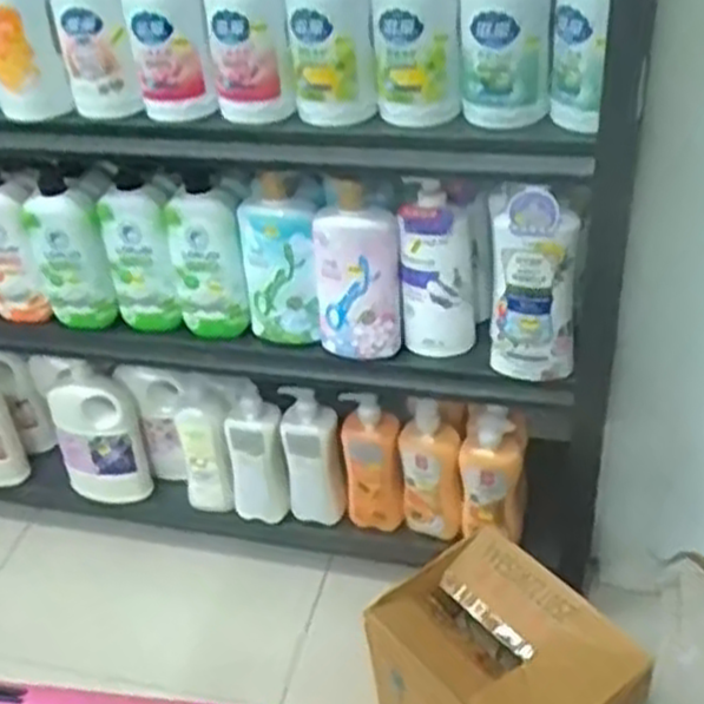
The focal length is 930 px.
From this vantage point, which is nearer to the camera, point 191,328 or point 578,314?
point 578,314

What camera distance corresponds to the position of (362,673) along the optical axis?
1.687 m

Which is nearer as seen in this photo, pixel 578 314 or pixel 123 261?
pixel 578 314

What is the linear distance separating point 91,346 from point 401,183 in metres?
0.571

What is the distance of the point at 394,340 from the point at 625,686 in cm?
53.0

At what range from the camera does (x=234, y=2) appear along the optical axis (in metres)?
1.037

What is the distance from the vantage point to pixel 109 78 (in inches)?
42.89

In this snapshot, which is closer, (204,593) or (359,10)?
(359,10)

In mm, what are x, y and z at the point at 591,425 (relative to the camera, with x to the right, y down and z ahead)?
(325, 99, 1264)

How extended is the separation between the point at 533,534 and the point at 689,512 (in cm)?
29.4

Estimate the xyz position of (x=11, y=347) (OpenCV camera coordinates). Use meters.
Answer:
(-0.546, -0.007, 1.505)

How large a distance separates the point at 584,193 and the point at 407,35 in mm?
276

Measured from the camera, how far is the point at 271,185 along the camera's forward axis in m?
1.268

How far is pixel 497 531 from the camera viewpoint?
1.349 metres

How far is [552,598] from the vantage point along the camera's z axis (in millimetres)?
1256

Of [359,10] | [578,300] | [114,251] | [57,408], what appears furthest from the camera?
[57,408]

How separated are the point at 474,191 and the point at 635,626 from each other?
2.747 ft

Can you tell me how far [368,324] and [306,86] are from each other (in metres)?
0.335

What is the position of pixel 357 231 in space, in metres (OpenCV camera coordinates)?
(0.007, -0.150, 1.169)

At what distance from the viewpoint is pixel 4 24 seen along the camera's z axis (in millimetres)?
1116

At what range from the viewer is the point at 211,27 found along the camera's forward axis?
1031mm

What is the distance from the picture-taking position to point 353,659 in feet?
5.511

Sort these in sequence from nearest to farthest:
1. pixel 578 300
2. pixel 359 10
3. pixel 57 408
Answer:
1. pixel 359 10
2. pixel 578 300
3. pixel 57 408
